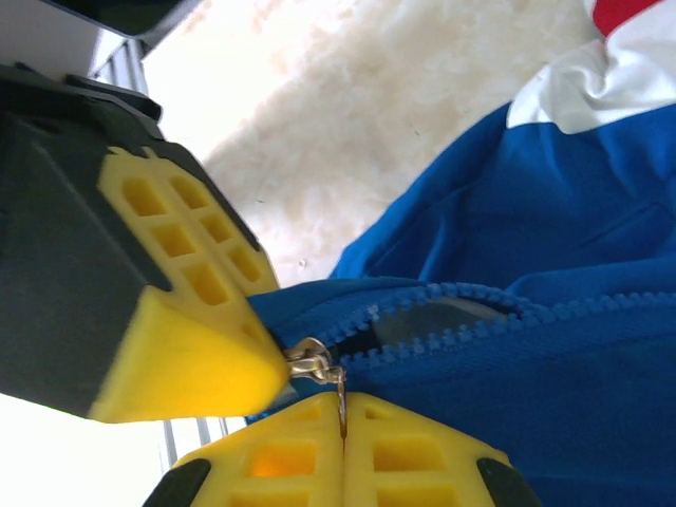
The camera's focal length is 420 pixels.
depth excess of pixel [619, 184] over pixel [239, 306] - 8.4cm
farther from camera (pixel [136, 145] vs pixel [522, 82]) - pixel [522, 82]
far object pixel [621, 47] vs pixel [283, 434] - pixel [621, 47]
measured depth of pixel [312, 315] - 9.7cm
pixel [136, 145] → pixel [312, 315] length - 6.1cm
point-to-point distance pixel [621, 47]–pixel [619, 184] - 6.4cm
